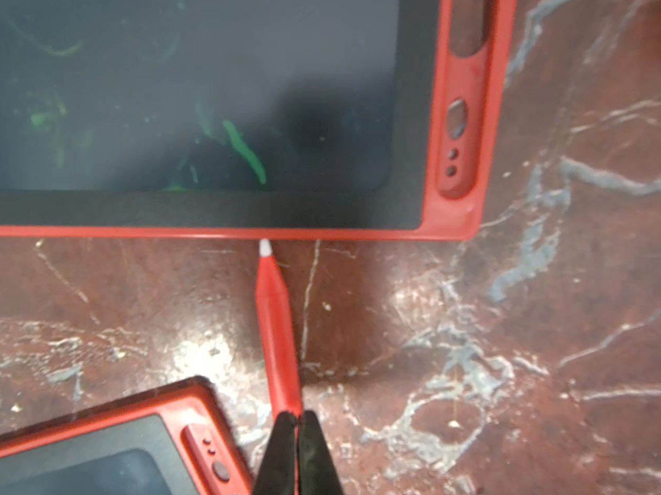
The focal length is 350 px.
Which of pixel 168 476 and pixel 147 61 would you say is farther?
pixel 168 476

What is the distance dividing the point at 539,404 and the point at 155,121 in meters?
0.134

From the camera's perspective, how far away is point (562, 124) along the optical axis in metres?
0.092

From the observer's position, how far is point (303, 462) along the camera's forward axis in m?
0.077

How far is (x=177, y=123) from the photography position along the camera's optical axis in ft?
0.272

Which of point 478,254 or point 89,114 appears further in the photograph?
point 478,254

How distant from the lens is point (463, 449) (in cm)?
12.0

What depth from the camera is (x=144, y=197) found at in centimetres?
8.8

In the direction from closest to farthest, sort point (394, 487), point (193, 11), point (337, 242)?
point (193, 11), point (337, 242), point (394, 487)

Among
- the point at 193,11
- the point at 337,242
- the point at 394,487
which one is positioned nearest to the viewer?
the point at 193,11

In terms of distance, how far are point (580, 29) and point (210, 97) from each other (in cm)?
8.8

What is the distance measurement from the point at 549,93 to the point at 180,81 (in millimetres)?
90

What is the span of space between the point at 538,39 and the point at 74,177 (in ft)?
0.391

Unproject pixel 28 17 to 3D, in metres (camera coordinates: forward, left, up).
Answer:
(0.073, 0.071, 0.051)

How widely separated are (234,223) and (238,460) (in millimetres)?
76

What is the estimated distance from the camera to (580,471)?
12.5cm

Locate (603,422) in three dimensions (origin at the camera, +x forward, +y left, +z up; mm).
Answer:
(119, -82, -50)

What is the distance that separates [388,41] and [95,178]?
0.080 m

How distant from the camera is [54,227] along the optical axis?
0.089 meters

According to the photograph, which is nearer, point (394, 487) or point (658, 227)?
point (658, 227)

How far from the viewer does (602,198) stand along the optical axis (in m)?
0.099

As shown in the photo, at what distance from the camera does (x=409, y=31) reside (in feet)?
0.265

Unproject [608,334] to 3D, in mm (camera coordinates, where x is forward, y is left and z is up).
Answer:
(110, -78, -23)
